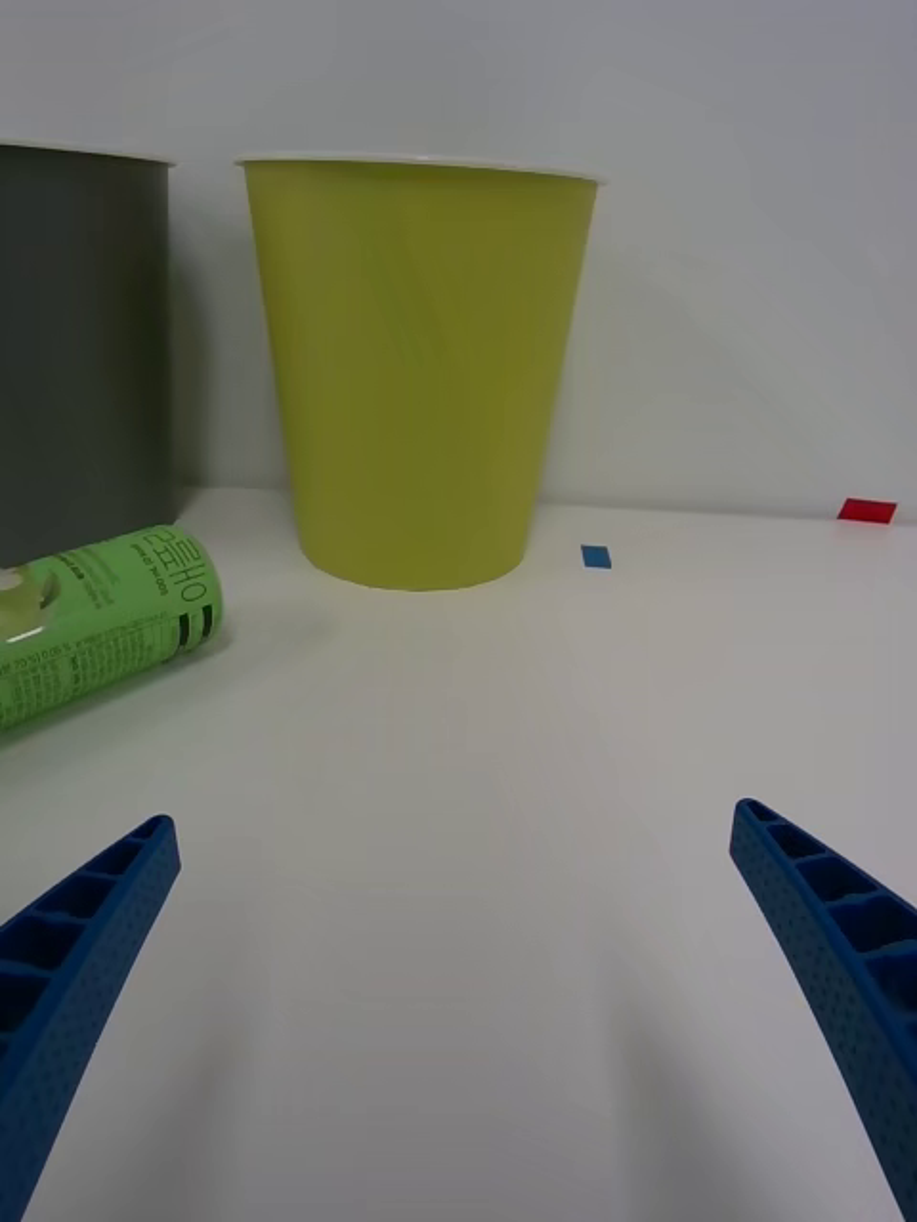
Prompt: Width across the light green bin @ (417, 363), please. Give it in mm. No need to be exact.
Response: 166 millimeters.

Prompt: Give me the depth of the green-labelled plastic bottle. Give it in mm. No need to be exact.
Response: 319 millimeters.

Prompt: For the log: distance between the green-labelled plastic bottle @ (98, 623) and the light green bin @ (417, 363)? Give it in mm. No need to be exact.
Response: 202 millimeters.

